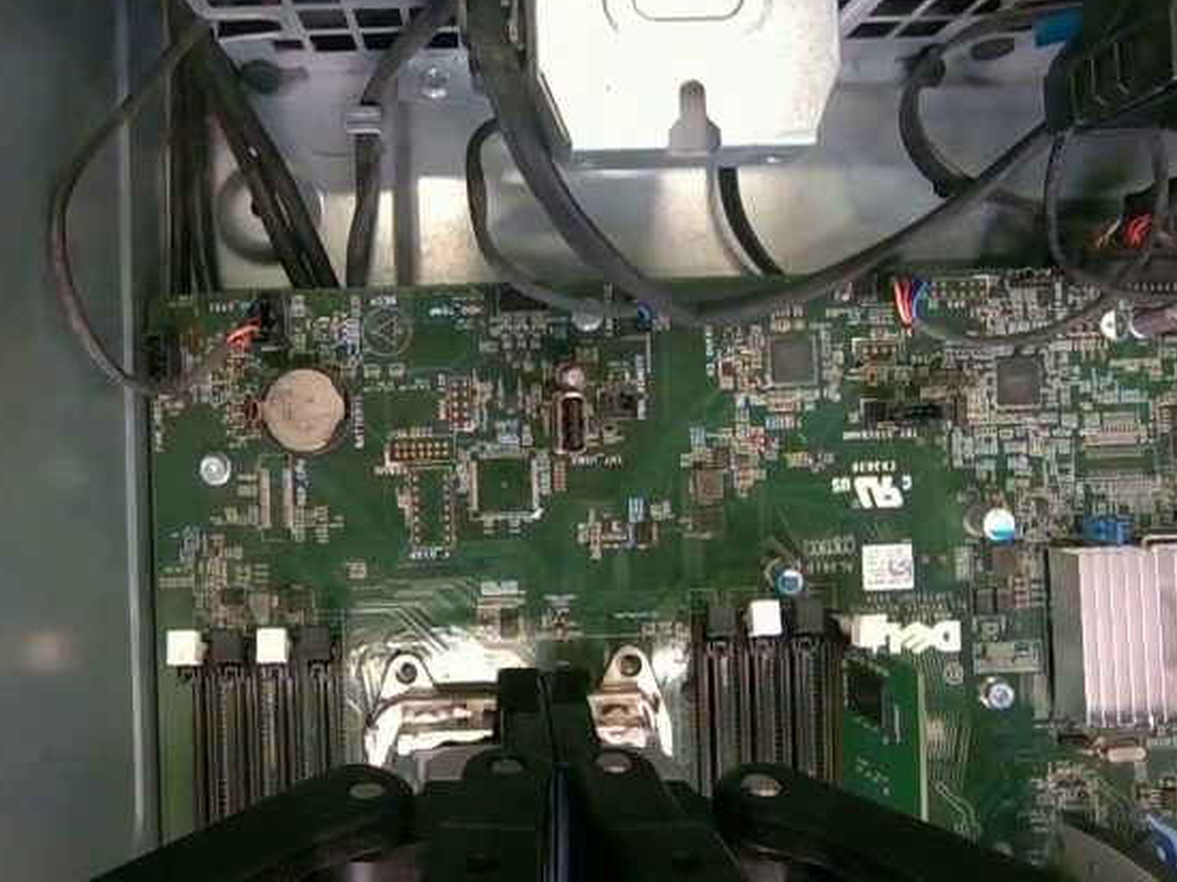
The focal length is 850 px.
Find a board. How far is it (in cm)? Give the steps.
Position in the image: (484, 523)
Edges: (157, 569), (1045, 569)
Span in the image = 1045 - 157 = 888 px
Physical span ≈ 22.4 cm
Distance = focal length × physical span / span in the image = 850 × 22.4 / 888 = 21.4 cm
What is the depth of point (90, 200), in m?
0.189
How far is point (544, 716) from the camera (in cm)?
13.2
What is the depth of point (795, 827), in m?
0.098
